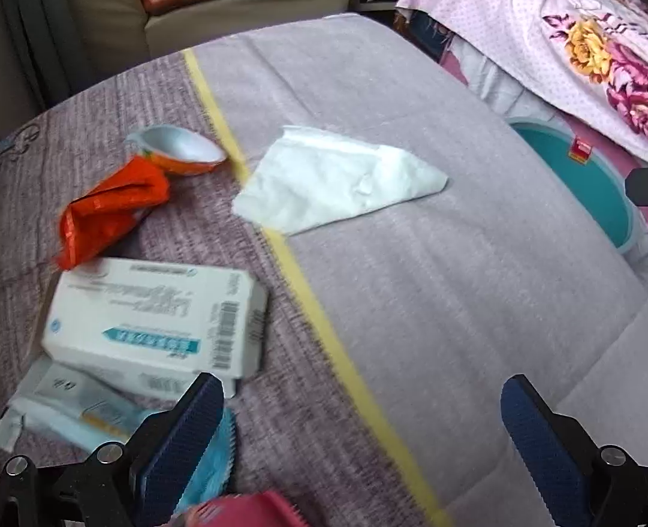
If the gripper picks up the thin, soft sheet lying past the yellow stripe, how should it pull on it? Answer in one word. Gently
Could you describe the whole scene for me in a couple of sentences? A two-jawed black gripper with dark blue pads hovers over a fabric surface that is mottled purplish-grey on one side and plain grey on the other, with a yellow stripe between them. A printed white carton, crumpled orange and pale blue packaging and a folded white tissue lie on it. In the background are a teal tub, flowery pink fabric and part of a beige seat.
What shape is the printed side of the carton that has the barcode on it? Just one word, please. Rectangular
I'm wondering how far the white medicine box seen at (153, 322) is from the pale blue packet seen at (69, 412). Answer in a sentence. It comes to 0.068 metres.
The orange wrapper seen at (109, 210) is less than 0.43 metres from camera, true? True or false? True.
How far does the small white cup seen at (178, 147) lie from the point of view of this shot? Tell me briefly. Estimated at 0.251 metres.
